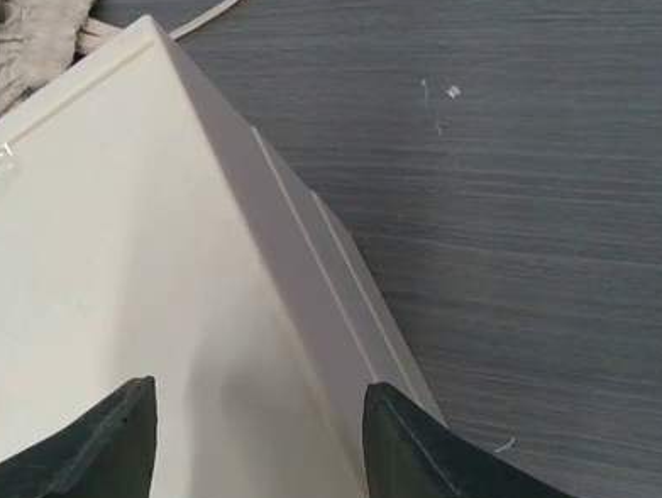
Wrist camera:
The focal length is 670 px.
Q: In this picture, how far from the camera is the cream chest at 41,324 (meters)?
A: 0.180m
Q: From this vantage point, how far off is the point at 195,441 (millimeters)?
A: 160mm
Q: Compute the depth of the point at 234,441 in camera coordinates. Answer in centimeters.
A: 15.7cm
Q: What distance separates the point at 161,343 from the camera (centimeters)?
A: 16.8cm
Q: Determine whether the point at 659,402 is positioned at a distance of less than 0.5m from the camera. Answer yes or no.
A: yes
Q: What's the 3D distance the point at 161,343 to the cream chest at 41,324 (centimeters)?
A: 4.0cm
